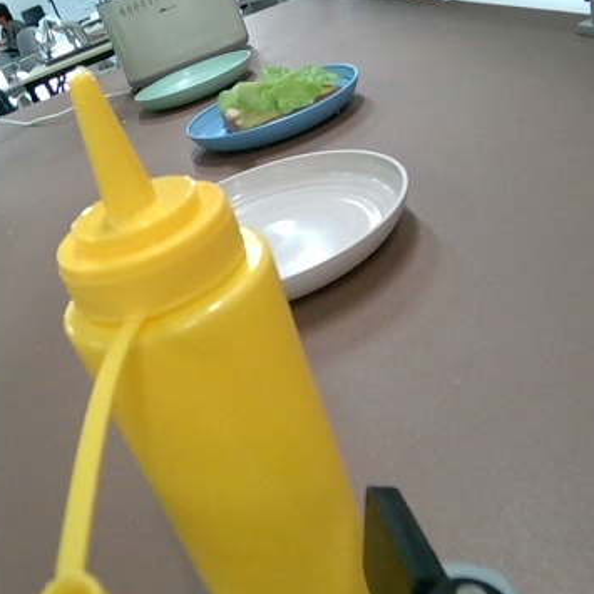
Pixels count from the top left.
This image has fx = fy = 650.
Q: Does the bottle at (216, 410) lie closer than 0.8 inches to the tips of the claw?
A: No
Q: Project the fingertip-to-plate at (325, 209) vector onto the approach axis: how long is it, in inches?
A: 11.8 inches
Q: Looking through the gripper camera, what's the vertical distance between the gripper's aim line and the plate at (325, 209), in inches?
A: Up 2.5 inches
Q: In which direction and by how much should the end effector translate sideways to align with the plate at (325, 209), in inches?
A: Right 3.3 inches
